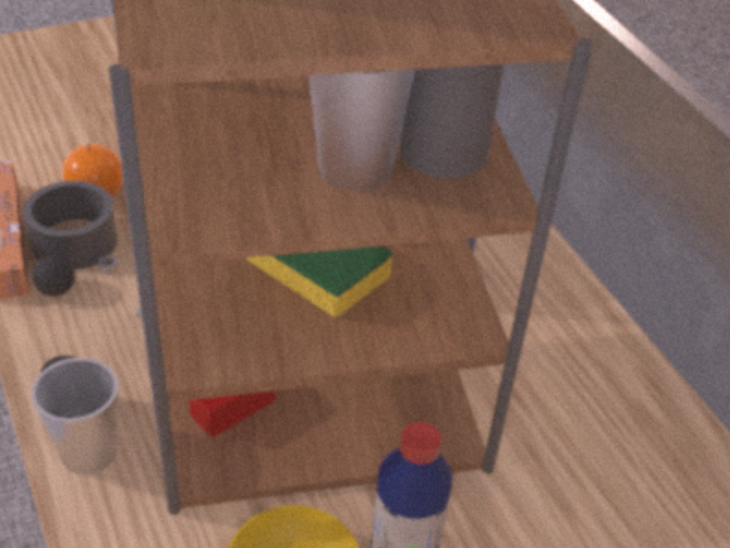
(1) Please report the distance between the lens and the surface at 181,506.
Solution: approx. 91.7 centimeters
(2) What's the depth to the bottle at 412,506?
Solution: approx. 80.1 centimeters
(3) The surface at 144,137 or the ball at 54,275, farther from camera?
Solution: the ball at 54,275
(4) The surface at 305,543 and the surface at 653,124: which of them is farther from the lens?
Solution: the surface at 653,124
